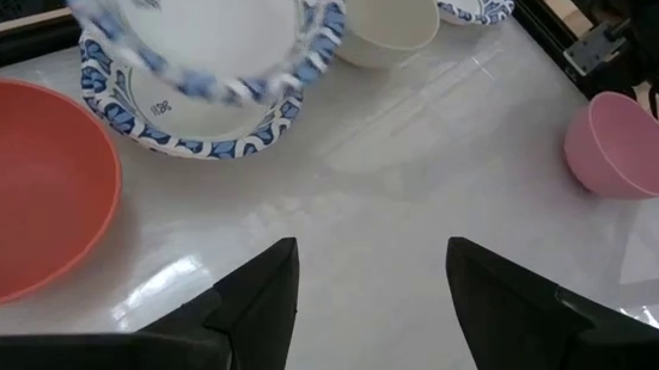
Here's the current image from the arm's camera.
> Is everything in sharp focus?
No, the uppermost blue-patterned dish is blurred.
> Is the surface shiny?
Yes, it shows reflections.
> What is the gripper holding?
Nothing can be seen between the gripper's fingers.
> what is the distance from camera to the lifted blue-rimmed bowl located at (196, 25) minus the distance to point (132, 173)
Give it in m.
Estimated -0.082 m.
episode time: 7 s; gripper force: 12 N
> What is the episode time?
The episode time is 7 s.
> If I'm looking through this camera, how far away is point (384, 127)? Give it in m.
Close to 0.448 m.
